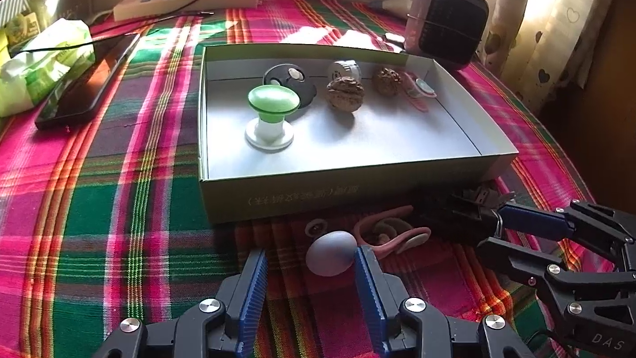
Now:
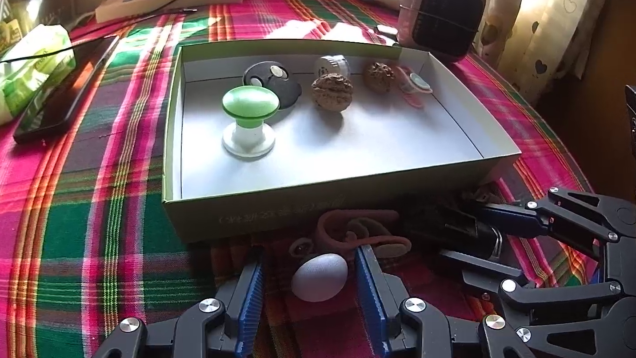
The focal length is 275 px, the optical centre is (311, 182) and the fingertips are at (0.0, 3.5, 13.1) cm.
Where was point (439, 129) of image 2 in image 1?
[443, 131]
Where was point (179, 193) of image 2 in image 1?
[207, 176]
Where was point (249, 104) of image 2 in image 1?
[272, 101]
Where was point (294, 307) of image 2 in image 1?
[310, 280]
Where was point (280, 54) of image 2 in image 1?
[296, 57]
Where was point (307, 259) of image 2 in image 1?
[322, 236]
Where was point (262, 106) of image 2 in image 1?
[284, 103]
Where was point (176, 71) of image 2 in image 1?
[203, 68]
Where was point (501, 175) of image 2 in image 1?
[499, 174]
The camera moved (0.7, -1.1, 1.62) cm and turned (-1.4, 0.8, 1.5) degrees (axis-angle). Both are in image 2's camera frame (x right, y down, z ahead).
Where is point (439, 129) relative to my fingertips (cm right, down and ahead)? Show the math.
Same point in image 1: (443, 131)
Lens distortion: too large to triangulate
Depth by eye ~ 22.0 cm
Right of the camera ~ 11.4 cm
Down from the camera ~ -4.7 cm
From the fingertips = (right, down, depth) - fingertips = (11.4, -4.7, 22.0) - (0.0, 3.5, 13.1) = (11.4, -8.2, 8.9) cm
Is that point where the fingertips would close? no
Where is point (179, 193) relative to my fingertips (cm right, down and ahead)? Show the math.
Same point in image 1: (207, 176)
Lens distortion: too large to triangulate
Depth by eye ~ 13.0 cm
Right of the camera ~ -6.8 cm
Down from the camera ~ 0.5 cm
From the fingertips = (right, down, depth) - fingertips = (-6.8, 0.5, 13.0) - (0.0, 3.5, 13.1) = (-6.8, -3.0, -0.1) cm
Is that point where the fingertips would close? no
